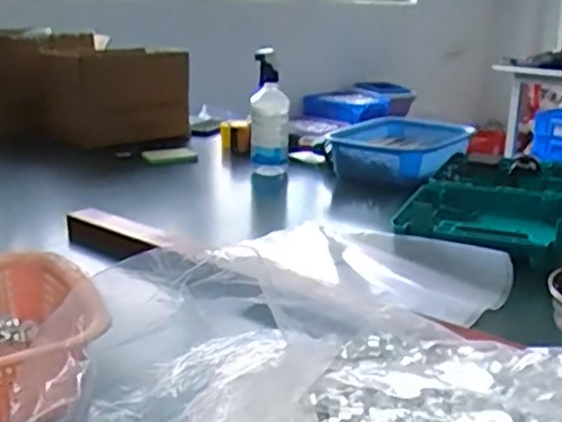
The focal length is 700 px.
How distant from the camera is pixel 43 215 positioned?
4.072ft

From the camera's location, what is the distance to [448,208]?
996 mm

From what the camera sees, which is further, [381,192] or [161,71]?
[161,71]

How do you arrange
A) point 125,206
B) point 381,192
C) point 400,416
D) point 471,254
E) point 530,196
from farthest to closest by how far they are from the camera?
point 125,206 → point 381,192 → point 530,196 → point 471,254 → point 400,416

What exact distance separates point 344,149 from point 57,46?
66.5 cm

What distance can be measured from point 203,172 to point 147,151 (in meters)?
0.13

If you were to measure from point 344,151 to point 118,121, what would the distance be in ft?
1.88

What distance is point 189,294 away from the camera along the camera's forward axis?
44.3cm

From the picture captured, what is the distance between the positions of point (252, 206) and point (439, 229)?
50.1 centimetres

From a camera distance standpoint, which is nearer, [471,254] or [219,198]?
[471,254]

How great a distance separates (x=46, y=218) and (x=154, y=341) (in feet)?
2.80

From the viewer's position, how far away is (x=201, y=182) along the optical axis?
1337 millimetres

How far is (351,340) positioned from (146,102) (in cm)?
102.9

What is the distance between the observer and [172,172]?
1319 mm

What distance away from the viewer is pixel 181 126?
160.5cm

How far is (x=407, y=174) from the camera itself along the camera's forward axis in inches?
44.43

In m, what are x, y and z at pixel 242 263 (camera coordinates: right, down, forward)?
(-0.024, 0.033, 0.439)

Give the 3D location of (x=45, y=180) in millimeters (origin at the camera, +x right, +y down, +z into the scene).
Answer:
(-409, -53, 1224)

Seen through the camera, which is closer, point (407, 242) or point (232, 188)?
point (407, 242)

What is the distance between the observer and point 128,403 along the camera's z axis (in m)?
0.42

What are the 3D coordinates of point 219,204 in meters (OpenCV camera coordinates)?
(-0.115, -0.013, 1.322)

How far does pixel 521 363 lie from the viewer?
0.50 m

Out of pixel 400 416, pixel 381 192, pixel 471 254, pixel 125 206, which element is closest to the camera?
pixel 400 416
